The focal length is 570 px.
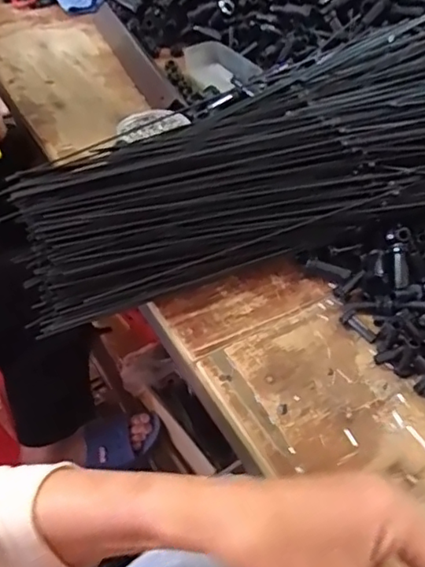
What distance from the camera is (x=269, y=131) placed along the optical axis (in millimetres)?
573

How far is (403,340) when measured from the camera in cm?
49.9

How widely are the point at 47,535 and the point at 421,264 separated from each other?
1.324 ft

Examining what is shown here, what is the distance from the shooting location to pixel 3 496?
0.311m

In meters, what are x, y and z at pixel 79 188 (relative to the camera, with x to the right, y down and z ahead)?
(-0.120, -0.086, 0.539)

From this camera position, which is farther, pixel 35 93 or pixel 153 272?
pixel 35 93

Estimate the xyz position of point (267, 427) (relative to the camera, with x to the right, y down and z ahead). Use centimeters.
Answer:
(4.6, 11.9, 46.3)

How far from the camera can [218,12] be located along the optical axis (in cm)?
87.2

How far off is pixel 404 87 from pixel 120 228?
346 mm

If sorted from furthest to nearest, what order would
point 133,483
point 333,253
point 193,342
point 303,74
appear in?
point 303,74 > point 333,253 > point 193,342 > point 133,483

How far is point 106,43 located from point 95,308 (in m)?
0.538

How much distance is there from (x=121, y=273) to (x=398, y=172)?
0.288 meters

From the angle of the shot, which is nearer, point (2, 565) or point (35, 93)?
point (2, 565)

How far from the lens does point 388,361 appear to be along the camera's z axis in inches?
19.46

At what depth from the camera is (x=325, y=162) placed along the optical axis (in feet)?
1.837

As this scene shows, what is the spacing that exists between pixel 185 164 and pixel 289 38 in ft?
1.146

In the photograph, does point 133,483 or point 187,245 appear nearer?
point 133,483

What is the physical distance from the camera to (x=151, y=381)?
1.095 m

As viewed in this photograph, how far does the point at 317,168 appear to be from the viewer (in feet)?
1.831

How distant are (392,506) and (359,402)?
22.5cm

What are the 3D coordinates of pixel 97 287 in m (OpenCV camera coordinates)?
(-0.103, 0.005, 0.524)

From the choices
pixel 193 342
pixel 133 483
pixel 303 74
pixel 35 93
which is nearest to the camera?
pixel 133 483

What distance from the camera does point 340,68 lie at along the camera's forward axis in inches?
26.18
